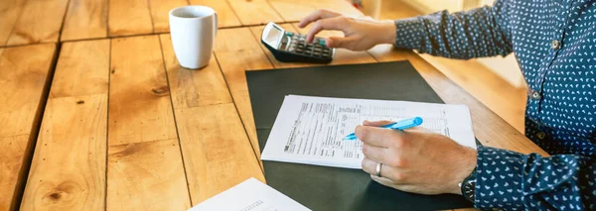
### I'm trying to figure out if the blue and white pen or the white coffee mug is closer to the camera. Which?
The blue and white pen

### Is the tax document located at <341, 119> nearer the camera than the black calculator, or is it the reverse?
The tax document

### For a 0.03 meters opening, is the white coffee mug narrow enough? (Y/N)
N

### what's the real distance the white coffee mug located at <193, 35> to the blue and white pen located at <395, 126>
About 0.42 meters

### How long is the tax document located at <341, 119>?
About 0.28 meters

